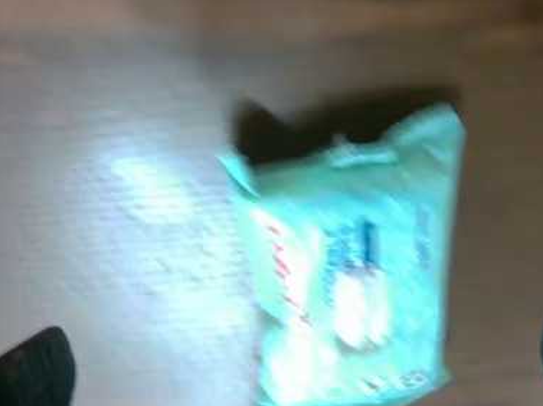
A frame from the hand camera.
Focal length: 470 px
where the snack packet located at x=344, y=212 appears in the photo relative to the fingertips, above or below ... above
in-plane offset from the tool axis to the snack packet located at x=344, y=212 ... 0.7 inches right and 0.1 inches up
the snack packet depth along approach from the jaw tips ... 2.3 inches
